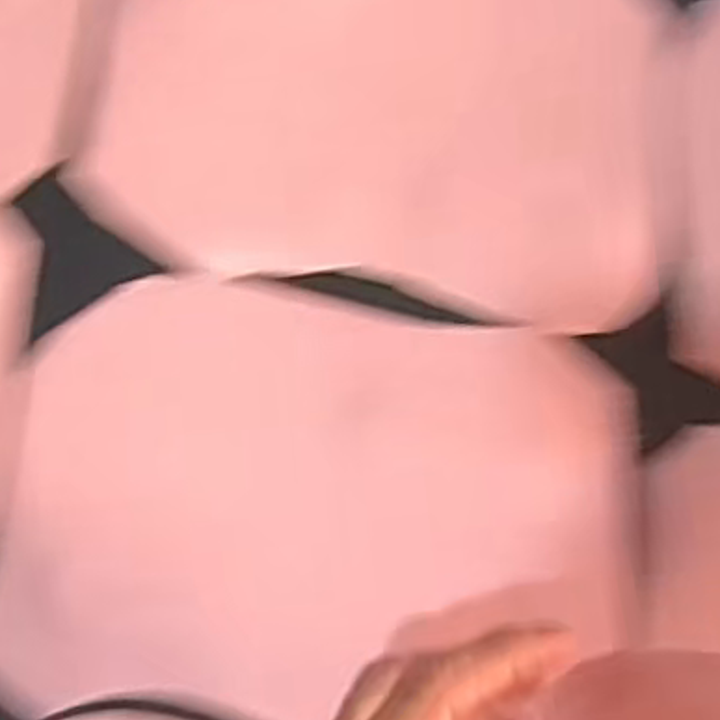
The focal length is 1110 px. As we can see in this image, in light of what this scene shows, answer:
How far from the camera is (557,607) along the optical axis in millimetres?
464

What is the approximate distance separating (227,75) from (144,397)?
156mm

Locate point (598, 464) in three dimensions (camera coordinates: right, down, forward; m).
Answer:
(0.095, 0.041, 0.471)

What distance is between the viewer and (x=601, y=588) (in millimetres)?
462

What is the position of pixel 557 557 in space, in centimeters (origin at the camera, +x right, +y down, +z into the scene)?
(7.8, 7.9, 46.8)

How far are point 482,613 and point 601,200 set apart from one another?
0.594ft

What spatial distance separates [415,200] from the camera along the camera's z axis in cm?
50.0

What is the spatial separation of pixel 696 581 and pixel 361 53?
0.871 feet

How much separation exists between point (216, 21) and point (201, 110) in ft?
0.146

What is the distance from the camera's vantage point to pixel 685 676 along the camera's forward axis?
0.367m

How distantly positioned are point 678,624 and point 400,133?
0.766 feet

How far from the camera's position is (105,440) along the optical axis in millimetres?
484

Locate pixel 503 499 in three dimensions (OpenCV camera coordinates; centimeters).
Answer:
(5.8, 5.7, 47.6)

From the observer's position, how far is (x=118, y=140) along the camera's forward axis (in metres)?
0.500

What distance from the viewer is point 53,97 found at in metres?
0.500

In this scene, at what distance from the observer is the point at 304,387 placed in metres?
0.488

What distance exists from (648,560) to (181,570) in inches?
7.49

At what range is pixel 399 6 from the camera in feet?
1.674
